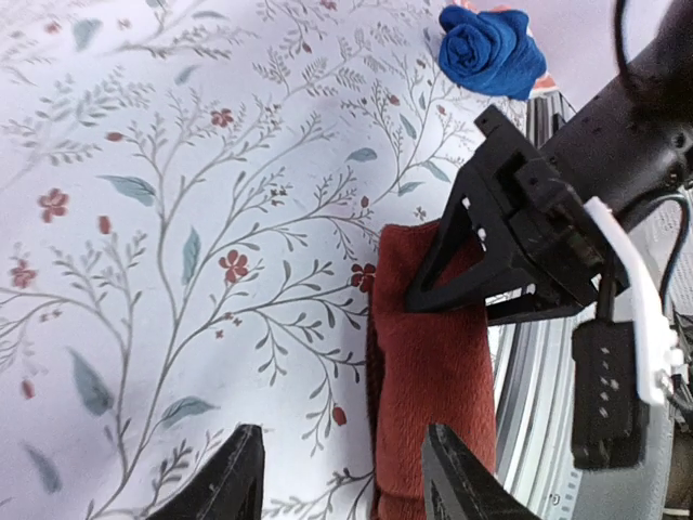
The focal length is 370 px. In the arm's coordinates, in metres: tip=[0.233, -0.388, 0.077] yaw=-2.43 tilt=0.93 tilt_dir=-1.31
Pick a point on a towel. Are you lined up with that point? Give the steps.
Towel: at (489, 56)
Going straight down, the gripper lands at: (261, 418)
Error right in the picture ≈ 0.182 m
Error up in the picture ≈ 0.305 m
Picture right, in the arm's axes = (cos(yaw), sin(yaw)) = (cos(-2.43), sin(-2.43)) = (-0.757, -0.653)
Picture up, in the arm's axes = (-sin(yaw), cos(yaw)) = (0.653, -0.757)
Move = error right · picture right + error up · picture up = 0.182 · (-0.757, -0.653) + 0.305 · (0.653, -0.757) = (0.061, -0.350) m
Goal = tip + move = (0.233, -0.388) + (0.061, -0.350) = (0.294, -0.738) m
Distance to move = √(0.061² + (-0.350)²) = 0.355 m
Lined up (within 0.02 m)? 0.355 ≥ 0.02, so no
